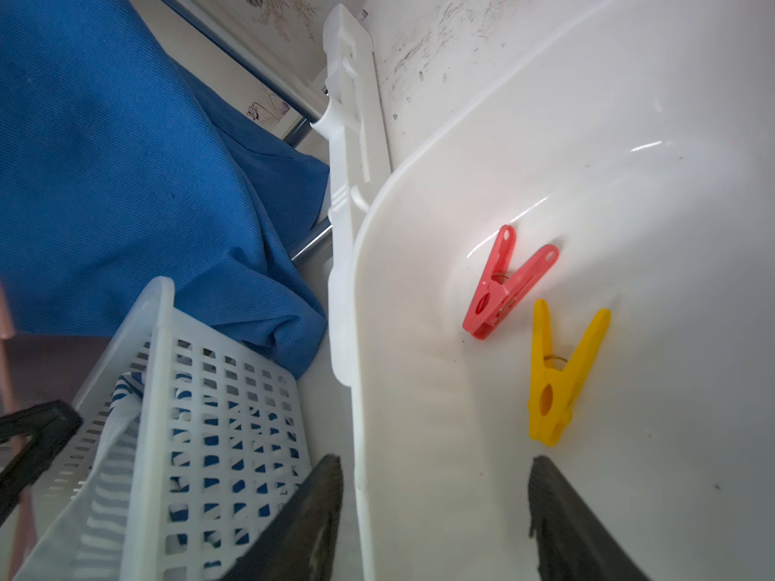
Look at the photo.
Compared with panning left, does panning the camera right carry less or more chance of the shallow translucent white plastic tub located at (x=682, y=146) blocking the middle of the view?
more
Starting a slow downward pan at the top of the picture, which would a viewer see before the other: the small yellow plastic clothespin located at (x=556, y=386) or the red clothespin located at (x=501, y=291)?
the red clothespin
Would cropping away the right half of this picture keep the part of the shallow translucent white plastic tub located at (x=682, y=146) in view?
no
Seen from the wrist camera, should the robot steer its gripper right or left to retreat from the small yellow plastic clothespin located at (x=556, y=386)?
left
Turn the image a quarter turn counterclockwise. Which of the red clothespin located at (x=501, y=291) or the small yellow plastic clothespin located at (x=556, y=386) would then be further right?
the small yellow plastic clothespin
